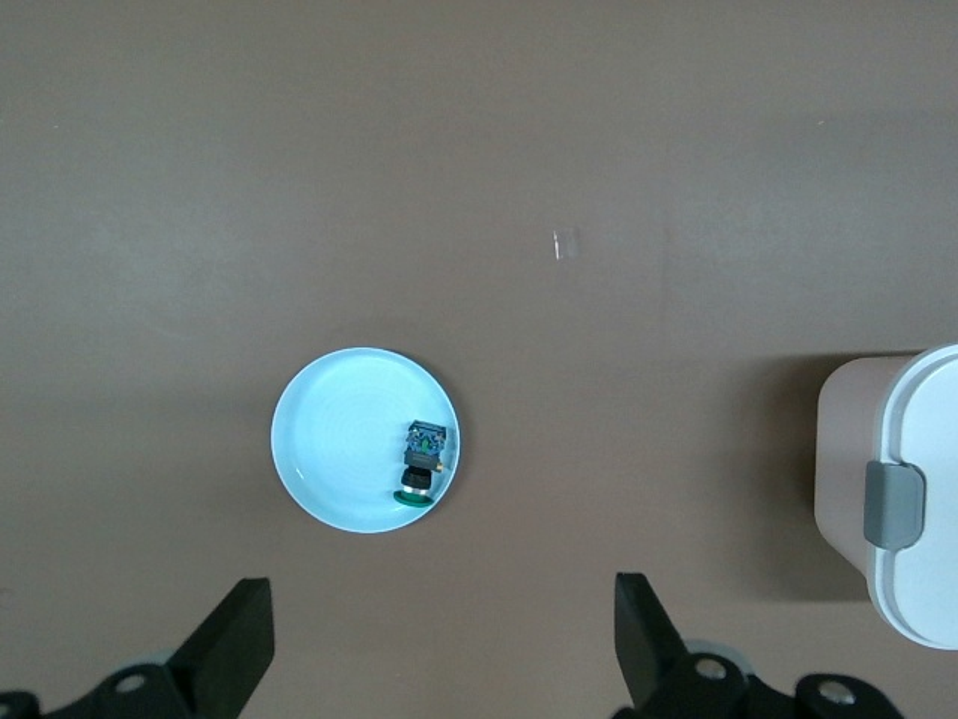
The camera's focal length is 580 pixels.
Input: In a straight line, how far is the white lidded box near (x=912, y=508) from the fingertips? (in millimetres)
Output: 423 millimetres
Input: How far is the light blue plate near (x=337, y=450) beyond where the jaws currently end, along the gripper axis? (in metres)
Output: 0.417 metres
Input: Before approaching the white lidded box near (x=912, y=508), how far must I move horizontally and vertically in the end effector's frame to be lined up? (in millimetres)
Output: right 328 millimetres, then down 66 millimetres
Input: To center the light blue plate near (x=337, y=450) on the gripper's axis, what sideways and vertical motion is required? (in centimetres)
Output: left 13.8 centimetres, then down 5.9 centimetres
